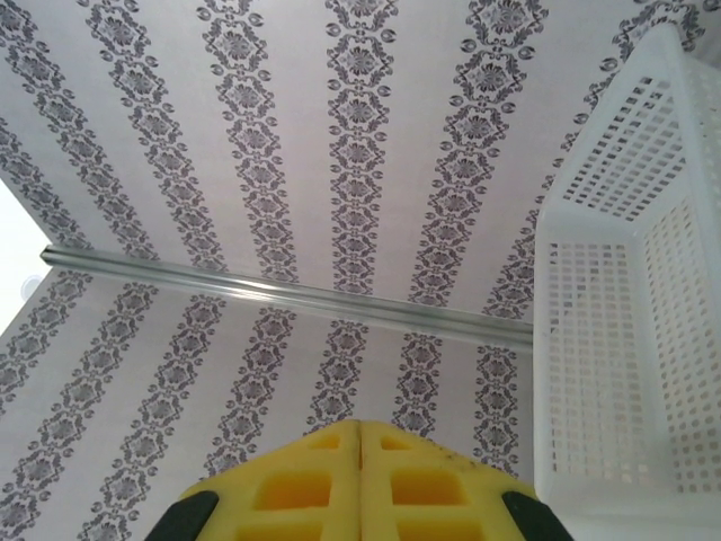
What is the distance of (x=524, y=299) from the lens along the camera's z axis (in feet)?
2.406

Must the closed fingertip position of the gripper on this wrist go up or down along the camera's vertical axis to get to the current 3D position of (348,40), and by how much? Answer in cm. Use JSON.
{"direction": "up", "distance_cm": 27.4}

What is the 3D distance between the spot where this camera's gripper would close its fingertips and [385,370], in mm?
685

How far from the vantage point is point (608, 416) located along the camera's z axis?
409 mm

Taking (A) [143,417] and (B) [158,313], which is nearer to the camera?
(A) [143,417]

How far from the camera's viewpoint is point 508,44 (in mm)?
419

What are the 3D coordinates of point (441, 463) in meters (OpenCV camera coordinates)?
(0.013, 0.031, 0.072)

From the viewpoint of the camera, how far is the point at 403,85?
0.474m

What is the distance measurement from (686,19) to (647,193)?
151mm

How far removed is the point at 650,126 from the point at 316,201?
41.2cm

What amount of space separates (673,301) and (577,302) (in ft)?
0.280

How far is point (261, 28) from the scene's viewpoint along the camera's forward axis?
1.492 feet

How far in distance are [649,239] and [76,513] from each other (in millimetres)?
818

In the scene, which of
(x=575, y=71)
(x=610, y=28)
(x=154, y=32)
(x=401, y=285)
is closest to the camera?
(x=610, y=28)

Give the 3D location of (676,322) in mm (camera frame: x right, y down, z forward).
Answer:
(286, 43, 397)

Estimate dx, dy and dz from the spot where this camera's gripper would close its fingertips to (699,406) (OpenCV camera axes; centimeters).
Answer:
(27.2, 7.0, 26.0)

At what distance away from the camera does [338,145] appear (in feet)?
1.826

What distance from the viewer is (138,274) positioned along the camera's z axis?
0.856 metres

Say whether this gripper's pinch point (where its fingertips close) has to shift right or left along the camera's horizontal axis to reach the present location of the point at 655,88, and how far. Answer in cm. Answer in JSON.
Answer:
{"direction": "right", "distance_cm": 23.8}

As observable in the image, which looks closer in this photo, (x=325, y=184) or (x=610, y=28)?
(x=610, y=28)

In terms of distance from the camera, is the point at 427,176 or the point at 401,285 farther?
the point at 401,285

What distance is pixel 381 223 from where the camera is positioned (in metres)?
0.655

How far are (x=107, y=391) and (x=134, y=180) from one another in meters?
0.348

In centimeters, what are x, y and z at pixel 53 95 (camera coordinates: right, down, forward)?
(-41.1, -24.1, 58.6)

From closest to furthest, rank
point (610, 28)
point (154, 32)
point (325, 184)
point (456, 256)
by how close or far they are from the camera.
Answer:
1. point (610, 28)
2. point (154, 32)
3. point (325, 184)
4. point (456, 256)

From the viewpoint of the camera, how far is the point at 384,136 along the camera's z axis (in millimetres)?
532

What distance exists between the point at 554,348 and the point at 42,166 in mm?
798
